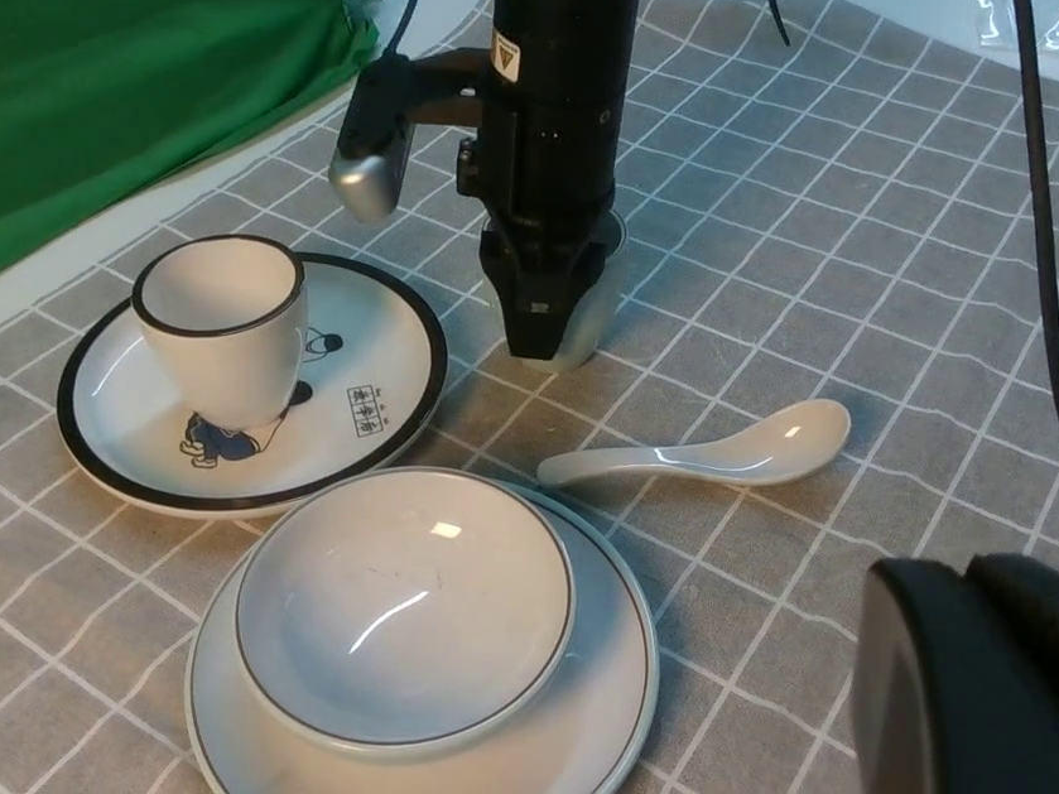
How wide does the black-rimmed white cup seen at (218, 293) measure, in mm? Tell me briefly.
72 mm or so.
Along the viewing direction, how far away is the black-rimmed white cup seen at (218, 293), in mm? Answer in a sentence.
I'd estimate 541 mm.
